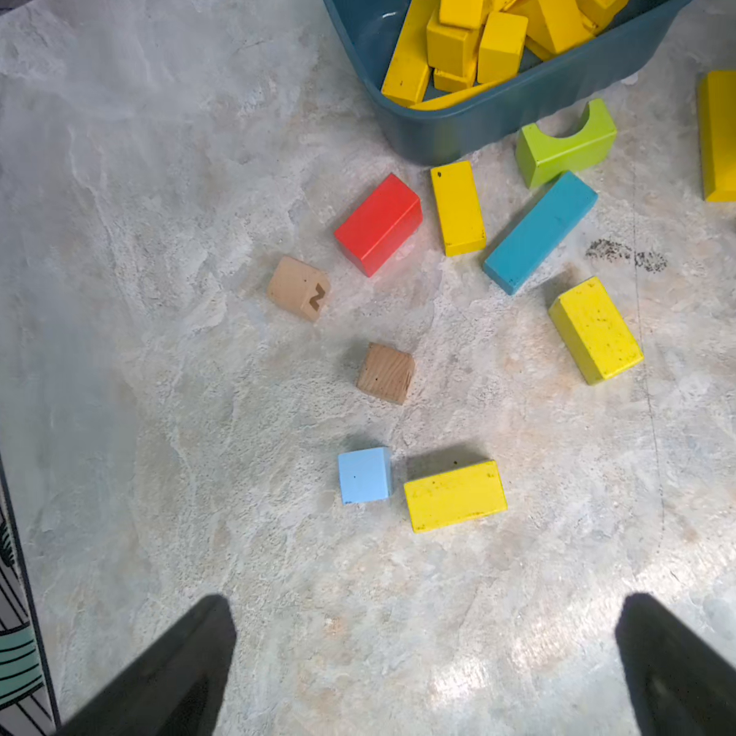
Question: How far should the fingers shift up or down, in the wrist frame, to be in line with the red block at (380,226)? A rough figure will do.
Answer: Up: 44 mm.

Question: Does reaching the red block at (380,226) mean moving the hand left or right?
Answer: Left.

Question: lateral delta fingertips to the small blue cube at (364,468)
A rough figure will do.
Answer: Left: 37 mm.

Question: How far forward along the tool axis does the red block at (380,226) sit relative to the gripper's fingertips? A rough figure will do.
Answer: 229 mm.

Question: Range to the small blue cube at (364,468)? A rough figure will do.
Answer: 254 mm.

